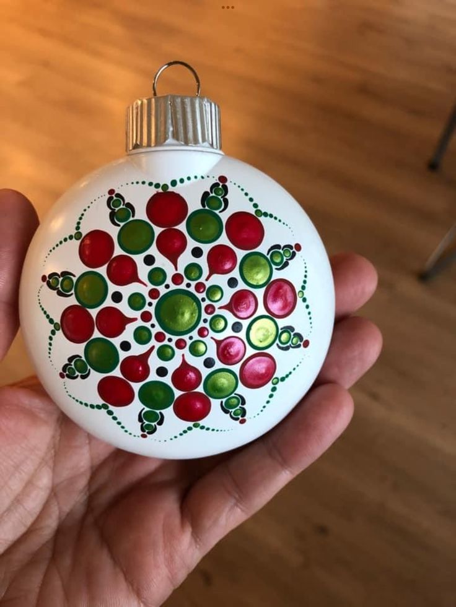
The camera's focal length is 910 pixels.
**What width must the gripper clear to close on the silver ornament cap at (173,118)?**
To grasp the silver ornament cap at (173,118), the gripper must open about 2.1 cm.

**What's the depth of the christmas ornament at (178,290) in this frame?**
The z-distance from the camera to the christmas ornament at (178,290) is 19.2 cm.

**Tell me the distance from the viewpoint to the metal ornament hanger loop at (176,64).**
In this image, the depth of the metal ornament hanger loop at (176,64) is roughly 20.1 cm.

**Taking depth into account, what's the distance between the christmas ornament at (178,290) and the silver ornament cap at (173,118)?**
The Euclidean distance from the christmas ornament at (178,290) to the silver ornament cap at (173,118) measures 3.9 cm.

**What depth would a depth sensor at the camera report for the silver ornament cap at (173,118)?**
The depth at the silver ornament cap at (173,118) is 20.0 cm.

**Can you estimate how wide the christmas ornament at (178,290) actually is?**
Side to side, the width of the christmas ornament at (178,290) is about 6.8 cm.

